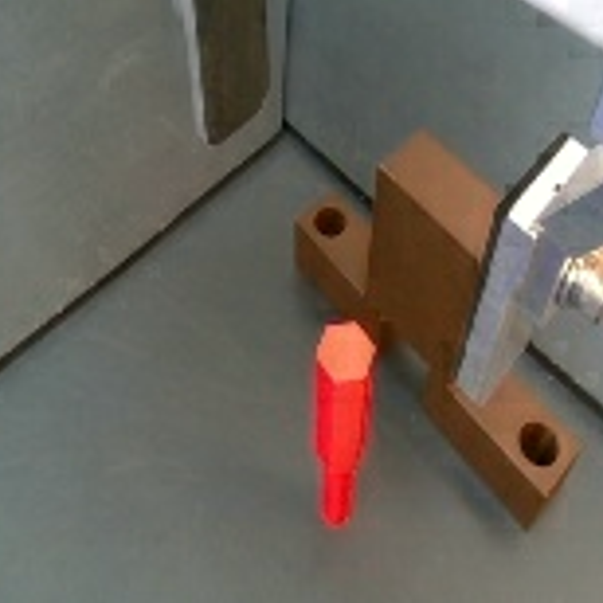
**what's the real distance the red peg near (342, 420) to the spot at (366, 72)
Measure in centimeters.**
23.0 centimeters.

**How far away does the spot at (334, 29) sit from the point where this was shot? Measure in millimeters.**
427 millimeters.

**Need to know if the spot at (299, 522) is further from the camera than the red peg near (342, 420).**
Yes.

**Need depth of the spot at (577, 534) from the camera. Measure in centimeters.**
30.0 centimeters.

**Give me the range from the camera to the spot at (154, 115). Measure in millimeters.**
392 millimeters.

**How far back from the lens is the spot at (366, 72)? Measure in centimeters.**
41.3 centimeters.

